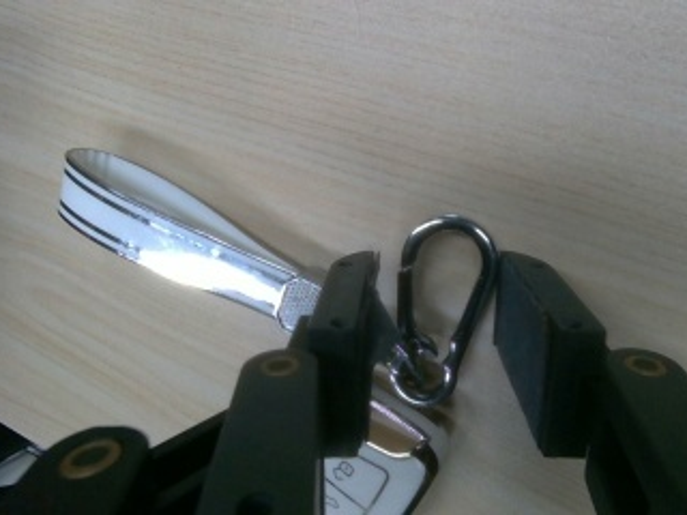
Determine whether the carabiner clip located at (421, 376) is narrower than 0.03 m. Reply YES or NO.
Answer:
YES
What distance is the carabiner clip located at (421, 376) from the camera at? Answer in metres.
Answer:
0.108 m
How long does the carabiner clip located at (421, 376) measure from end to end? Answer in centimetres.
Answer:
4.6 cm
